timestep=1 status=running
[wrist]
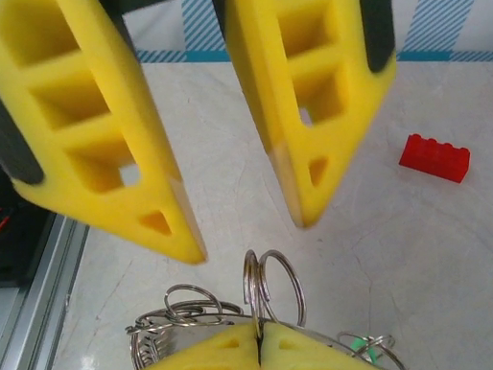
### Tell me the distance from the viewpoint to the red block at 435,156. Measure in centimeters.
38.0 centimeters

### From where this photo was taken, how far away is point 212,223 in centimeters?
33.5 centimeters

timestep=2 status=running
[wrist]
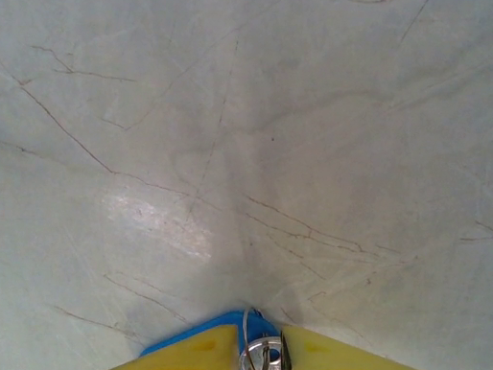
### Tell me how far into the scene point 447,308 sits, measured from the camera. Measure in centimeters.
9.1 centimeters

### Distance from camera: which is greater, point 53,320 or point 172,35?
Point 53,320

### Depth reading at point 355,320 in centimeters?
9.7 centimeters

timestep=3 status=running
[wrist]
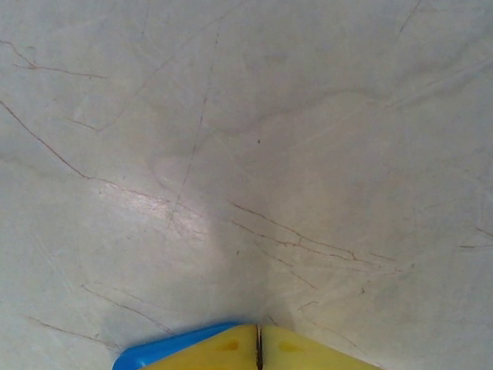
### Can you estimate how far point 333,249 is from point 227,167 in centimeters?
3.1 centimeters

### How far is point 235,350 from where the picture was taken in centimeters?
7.5 centimeters

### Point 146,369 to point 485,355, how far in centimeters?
8.0 centimeters

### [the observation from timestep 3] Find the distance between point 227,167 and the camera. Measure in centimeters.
8.4 centimeters

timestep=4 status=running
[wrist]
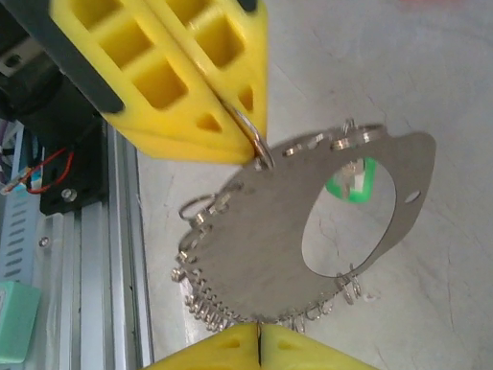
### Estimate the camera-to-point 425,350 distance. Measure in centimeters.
23.1 centimeters

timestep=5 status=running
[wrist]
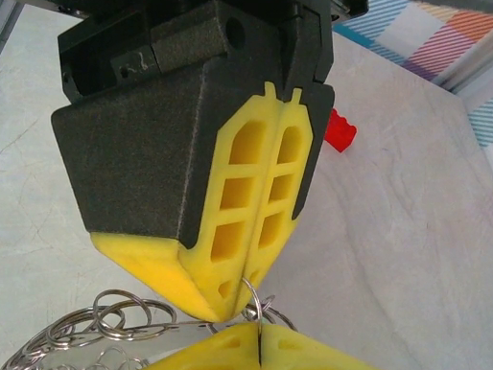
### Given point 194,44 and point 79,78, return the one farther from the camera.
Point 79,78

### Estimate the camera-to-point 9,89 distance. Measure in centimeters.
30.5 centimeters

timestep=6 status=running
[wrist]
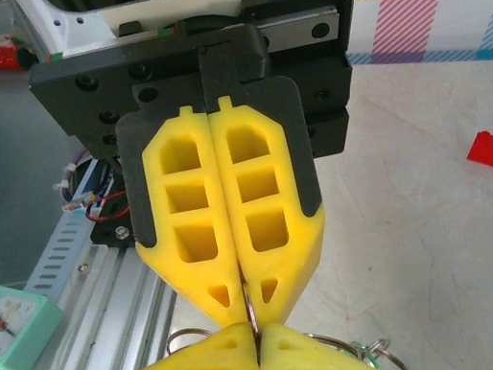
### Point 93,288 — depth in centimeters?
35.0 centimeters

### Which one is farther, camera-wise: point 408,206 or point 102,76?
Point 408,206

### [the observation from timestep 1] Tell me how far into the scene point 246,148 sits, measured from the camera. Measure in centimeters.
41.1 centimeters

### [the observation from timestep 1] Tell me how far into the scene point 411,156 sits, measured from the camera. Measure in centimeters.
38.9 centimeters

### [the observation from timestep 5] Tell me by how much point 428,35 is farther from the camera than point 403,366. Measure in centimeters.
34.8 centimeters

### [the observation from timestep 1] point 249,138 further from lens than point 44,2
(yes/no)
Yes

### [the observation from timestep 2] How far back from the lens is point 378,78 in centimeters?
8.1 centimeters

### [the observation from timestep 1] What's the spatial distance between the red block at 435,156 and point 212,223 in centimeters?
23.6 centimeters

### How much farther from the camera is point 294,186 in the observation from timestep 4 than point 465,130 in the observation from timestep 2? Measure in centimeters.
4.4 centimeters

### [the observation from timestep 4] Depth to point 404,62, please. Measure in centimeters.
35.4 centimeters

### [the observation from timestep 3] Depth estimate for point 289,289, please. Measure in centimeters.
9.1 centimeters

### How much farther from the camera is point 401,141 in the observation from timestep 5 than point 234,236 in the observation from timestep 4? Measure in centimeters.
42.0 centimeters

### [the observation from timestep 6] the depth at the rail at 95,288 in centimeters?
34.9 centimeters

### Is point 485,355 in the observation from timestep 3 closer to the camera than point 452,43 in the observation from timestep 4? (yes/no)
Yes

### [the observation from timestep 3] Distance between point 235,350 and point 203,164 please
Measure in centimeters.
4.0 centimeters

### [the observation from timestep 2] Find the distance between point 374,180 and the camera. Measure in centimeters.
8.7 centimeters

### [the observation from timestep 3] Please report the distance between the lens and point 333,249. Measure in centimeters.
8.6 centimeters

